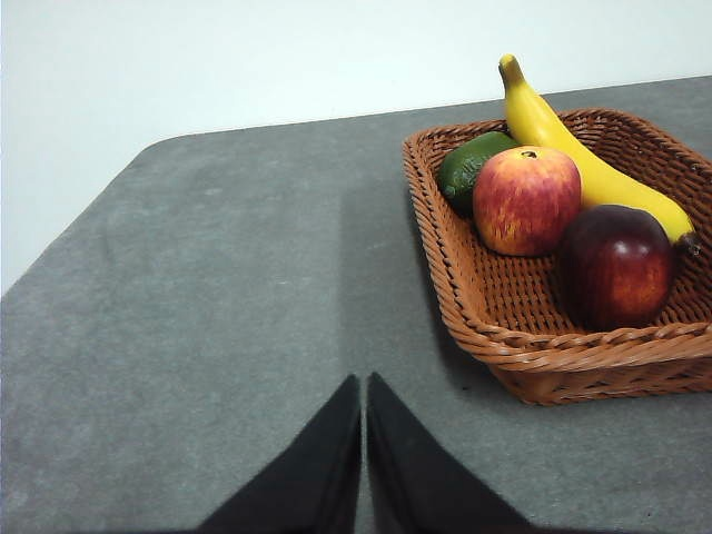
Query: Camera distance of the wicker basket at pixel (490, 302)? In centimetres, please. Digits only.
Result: 31.5
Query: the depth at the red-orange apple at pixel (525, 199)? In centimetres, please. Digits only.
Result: 31.5
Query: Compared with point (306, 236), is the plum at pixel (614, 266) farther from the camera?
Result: no
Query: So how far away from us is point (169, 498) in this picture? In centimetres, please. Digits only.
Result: 23.6
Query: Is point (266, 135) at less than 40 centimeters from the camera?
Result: no
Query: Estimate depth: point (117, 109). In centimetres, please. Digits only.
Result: 68.5
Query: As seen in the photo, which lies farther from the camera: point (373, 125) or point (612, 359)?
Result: point (373, 125)
